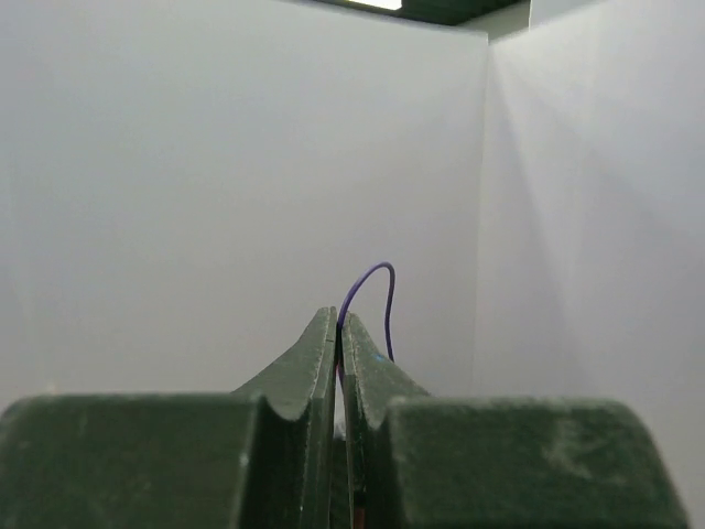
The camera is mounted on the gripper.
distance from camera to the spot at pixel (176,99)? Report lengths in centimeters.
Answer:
It's about 55.9 centimeters away.
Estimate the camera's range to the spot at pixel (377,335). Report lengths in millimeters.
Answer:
837 millimeters.
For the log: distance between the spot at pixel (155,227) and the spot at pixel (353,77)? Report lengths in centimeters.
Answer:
Approximately 38.4 centimeters.
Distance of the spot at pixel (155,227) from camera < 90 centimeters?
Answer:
Yes.
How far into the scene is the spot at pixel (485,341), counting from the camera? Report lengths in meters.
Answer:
It's 0.968 meters away.
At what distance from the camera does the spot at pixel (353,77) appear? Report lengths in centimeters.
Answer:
The camera is 69.1 centimeters from the spot at pixel (353,77).
